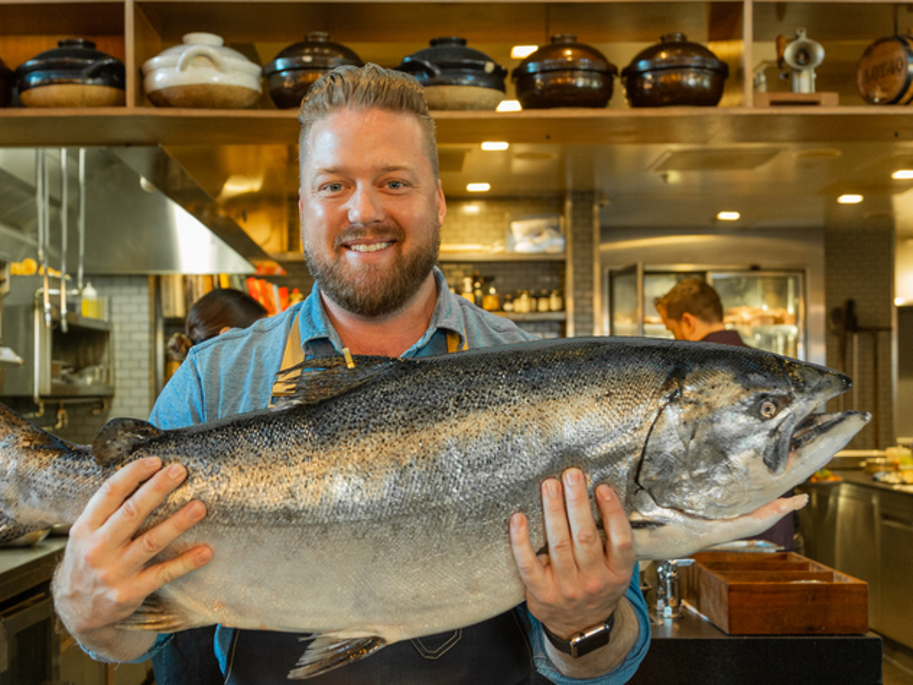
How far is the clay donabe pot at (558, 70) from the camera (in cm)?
343.0
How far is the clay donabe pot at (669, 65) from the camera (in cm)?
335.4
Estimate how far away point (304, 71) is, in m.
3.332
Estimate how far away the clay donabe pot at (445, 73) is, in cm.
335.2
